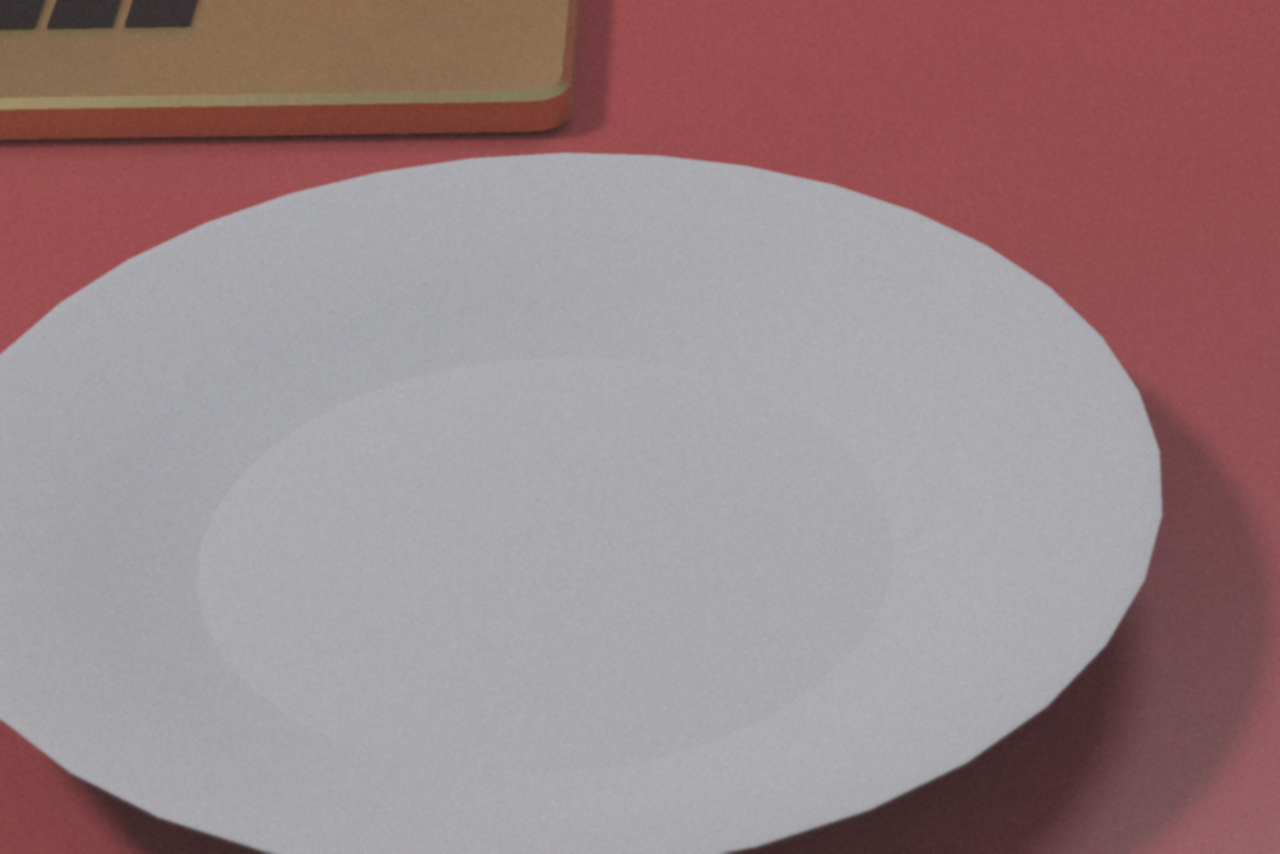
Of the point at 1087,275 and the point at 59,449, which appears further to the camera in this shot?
the point at 1087,275

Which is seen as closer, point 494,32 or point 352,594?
point 352,594

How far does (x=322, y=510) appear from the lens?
651 mm

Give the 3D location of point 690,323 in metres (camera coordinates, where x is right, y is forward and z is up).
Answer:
(0.011, 0.695, 0.022)

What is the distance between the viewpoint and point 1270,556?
25.02 inches

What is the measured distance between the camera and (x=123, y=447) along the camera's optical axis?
2.155 feet

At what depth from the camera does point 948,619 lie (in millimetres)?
608

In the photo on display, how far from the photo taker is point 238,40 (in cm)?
79.8

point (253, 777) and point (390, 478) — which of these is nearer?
point (253, 777)

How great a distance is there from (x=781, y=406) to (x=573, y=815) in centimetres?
13.9

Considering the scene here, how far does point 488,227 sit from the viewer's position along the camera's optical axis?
2.335ft

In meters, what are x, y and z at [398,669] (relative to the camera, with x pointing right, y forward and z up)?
(-0.044, 0.609, -0.045)

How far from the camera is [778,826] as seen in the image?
1.768 feet

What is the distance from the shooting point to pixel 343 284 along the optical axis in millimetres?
700

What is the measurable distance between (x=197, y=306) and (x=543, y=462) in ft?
0.27

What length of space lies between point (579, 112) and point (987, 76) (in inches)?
3.89

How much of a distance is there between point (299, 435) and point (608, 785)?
131 millimetres
